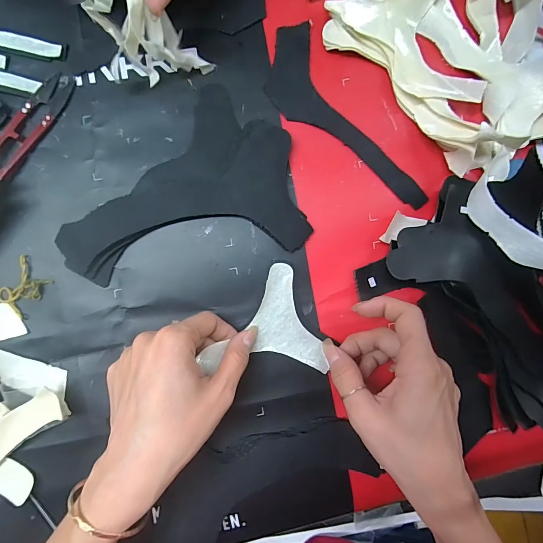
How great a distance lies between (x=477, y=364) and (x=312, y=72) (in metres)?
0.281

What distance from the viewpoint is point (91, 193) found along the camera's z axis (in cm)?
26.6

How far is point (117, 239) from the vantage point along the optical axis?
0.259 meters

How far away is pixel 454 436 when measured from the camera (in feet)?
0.695

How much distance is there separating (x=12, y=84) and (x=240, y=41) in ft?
0.602

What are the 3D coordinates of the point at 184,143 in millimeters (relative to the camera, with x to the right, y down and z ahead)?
(-72, -106, 275)

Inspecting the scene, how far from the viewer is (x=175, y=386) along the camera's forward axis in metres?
0.206

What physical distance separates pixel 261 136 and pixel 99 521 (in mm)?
277

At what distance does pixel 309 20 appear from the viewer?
0.281 m

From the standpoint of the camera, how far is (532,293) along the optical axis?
0.845 ft

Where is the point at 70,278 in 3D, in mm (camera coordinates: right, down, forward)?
(-160, 5, 264)

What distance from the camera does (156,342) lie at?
21.4cm

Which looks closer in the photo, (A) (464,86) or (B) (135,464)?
(B) (135,464)

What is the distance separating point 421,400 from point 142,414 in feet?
0.562

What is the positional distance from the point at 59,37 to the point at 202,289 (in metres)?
0.232

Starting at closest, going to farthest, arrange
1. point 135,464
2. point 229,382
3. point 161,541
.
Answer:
1. point 135,464
2. point 229,382
3. point 161,541

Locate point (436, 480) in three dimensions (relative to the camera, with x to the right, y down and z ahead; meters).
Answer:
(0.100, 0.126, 0.200)

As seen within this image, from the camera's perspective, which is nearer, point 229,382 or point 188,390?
point 188,390

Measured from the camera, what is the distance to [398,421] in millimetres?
209

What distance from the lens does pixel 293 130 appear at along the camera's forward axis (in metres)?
0.280

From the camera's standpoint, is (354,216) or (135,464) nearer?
(135,464)

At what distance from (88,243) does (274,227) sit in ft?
0.480

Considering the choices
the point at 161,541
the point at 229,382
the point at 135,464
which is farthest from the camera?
the point at 161,541
